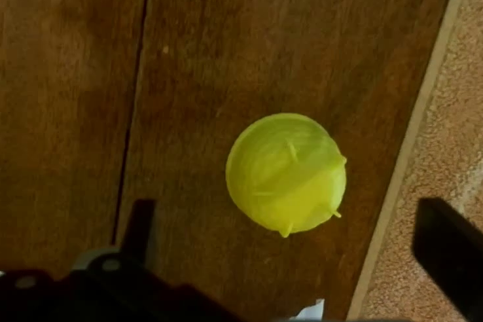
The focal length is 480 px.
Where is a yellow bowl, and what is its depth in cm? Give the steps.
Position in the image: (286, 162)
Edge pixels: (262, 119), (310, 228)
Apparent size = sqrt((310 - 262)^2 + (228 - 119)^2) = 119 px
Real size ≈ 5.7 cm
Depth = focal length * real size / apparent size = 480 * 5.7 / 119 = 23.0 cm
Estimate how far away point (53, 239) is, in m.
0.250
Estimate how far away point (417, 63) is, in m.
0.242
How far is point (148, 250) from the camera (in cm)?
12.8
